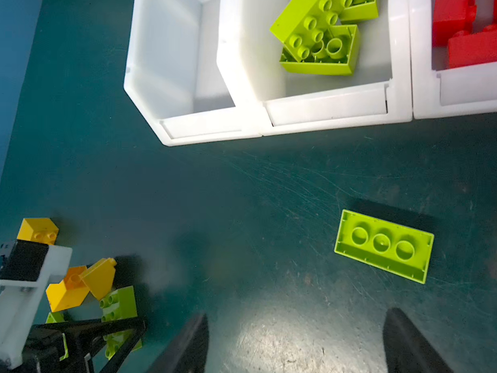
Prompt: Which way should the camera turn, left or right, for the green lego at <390, 246> to still be visible after whatever is at the centre of the current view has left the frame?
a: left
b: right
Response: b: right

Prompt: In a top-to-bottom list of what's in the photo, would the green lego at <390, 246> be placed after the green brick at <363, 10>?
a: no
b: yes
Response: b: yes

Prompt: If you ran np.fliplr on the photo, which side would the green brick at <363, 10> appear on, left or right?
a: right
b: left
Response: b: left

Prompt: If the items were listed from top to bottom as they appear in the image, would the green brick at <363, 10> come before the green lego at <390, 246>?
a: no
b: yes
Response: b: yes

